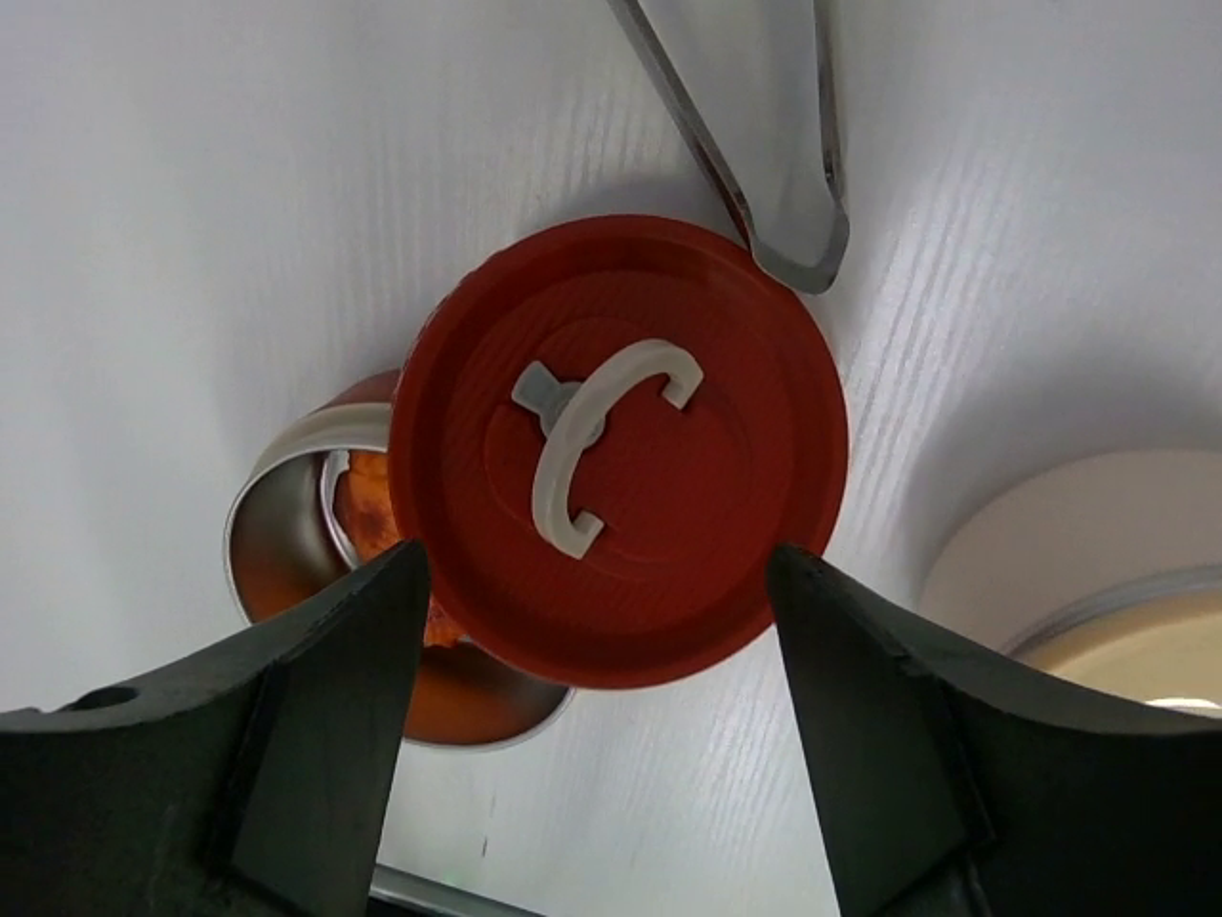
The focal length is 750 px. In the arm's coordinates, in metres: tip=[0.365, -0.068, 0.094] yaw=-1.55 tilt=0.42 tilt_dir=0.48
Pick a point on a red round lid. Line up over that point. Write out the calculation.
Red round lid: pixel (600, 545)
Spot straight below the gripper: (632, 483)
Offset right in the picture ≈ -0.006 m
Offset up in the picture ≈ -0.015 m
Picture right, in the arm's axes = (cos(yaw), sin(yaw)) = (cos(-1.55), sin(-1.55)) = (0.021, -1.000)
Picture up, in the arm's axes = (-sin(yaw), cos(yaw)) = (1.000, 0.021)
Move = offset right × picture right + offset up × picture up = -0.006 × (0.021, -1.000) + (-0.015) × (1.000, 0.021) = (-0.015, 0.006) m
Goal = tip + move = (0.365, -0.068) + (-0.015, 0.006) = (0.350, -0.062) m
Distance to move = √((-0.015)² + 0.006²) = 0.016 m
Lined up to begin with (within 0.02 m)? 0.016 < 0.02, so yes
